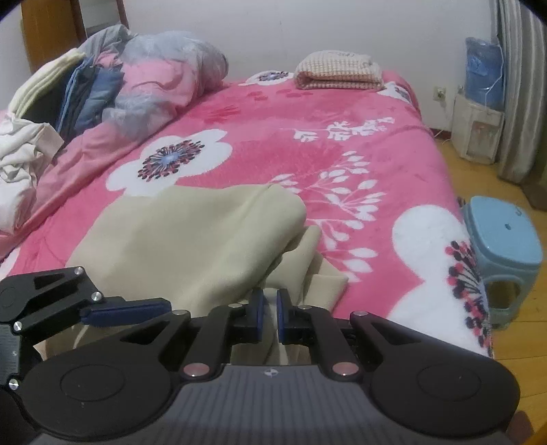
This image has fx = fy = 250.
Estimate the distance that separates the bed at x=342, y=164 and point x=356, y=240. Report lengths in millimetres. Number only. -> 126
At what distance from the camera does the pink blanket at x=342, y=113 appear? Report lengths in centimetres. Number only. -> 42.2
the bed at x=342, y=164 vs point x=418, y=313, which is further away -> bed at x=342, y=164
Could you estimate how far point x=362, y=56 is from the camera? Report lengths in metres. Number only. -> 0.640
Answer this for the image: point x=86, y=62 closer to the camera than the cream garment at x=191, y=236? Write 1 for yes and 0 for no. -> 0
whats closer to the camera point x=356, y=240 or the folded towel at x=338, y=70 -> point x=356, y=240
